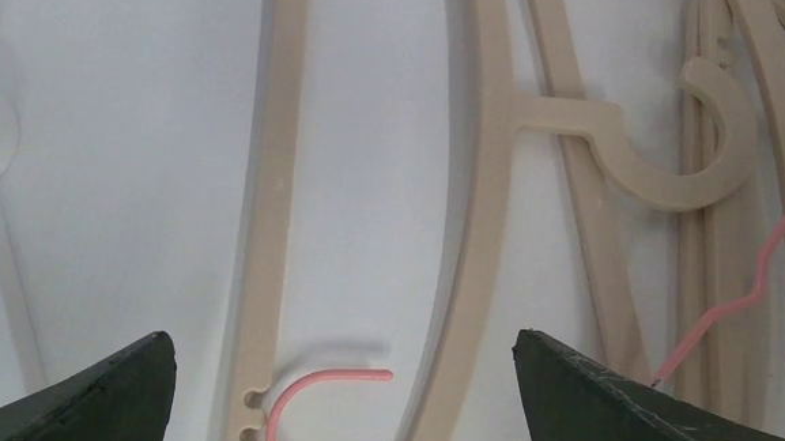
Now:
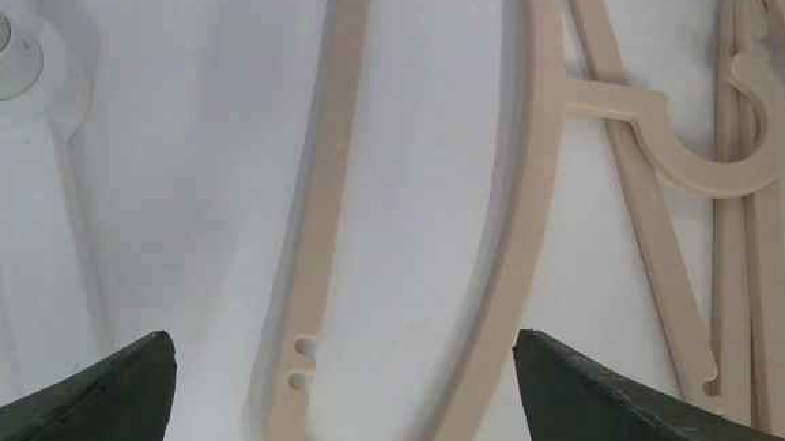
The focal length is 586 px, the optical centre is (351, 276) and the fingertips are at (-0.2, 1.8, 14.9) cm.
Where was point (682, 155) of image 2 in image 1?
[638, 169]
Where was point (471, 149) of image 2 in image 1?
[421, 173]
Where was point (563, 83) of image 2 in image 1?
[516, 99]
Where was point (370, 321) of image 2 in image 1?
[323, 368]
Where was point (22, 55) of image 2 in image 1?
out of view
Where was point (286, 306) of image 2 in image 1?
[234, 358]
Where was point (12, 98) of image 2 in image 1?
out of view
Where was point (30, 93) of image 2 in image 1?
out of view
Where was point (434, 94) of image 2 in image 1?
[382, 116]
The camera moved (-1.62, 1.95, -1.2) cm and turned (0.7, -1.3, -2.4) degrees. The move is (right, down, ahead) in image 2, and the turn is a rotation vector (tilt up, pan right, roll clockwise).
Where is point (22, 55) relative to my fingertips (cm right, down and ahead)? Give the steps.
Same point in image 1: out of view, so can't triangulate
Depth ~ 23.3 cm
Right of the camera ~ -13.2 cm
Down from the camera ~ -8.9 cm
From the fingertips = (right, down, depth) - fingertips = (-13.2, -8.9, 23.3) - (-0.2, 1.8, 14.9) = (-13.0, -10.7, 8.4) cm
Between the fingers? no
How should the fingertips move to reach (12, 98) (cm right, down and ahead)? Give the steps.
Same point in image 1: out of view, so can't triangulate
Depth ~ 23.8 cm
Right of the camera = (x - centre x) * depth / focal length = (12 - 351) * 23.8 / 586 = -13.8 cm
Down from the camera = (y - centre y) * depth / focal length = (98 - 276) * 23.8 / 586 = -7.2 cm
From the fingertips = (right, down, depth) - fingertips = (-13.8, -7.2, 23.8) - (-0.2, 1.8, 14.9) = (-13.6, -9.0, 8.9) cm
Between the fingers? no
